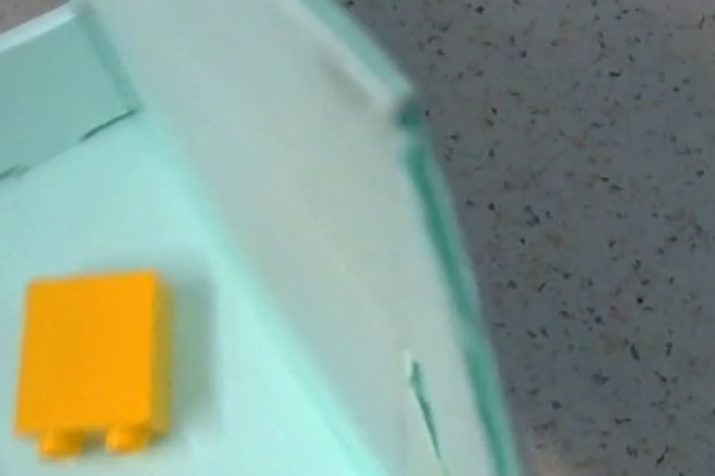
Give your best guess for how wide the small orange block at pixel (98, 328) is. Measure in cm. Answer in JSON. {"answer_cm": 3}
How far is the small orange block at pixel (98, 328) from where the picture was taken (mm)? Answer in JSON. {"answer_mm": 198}
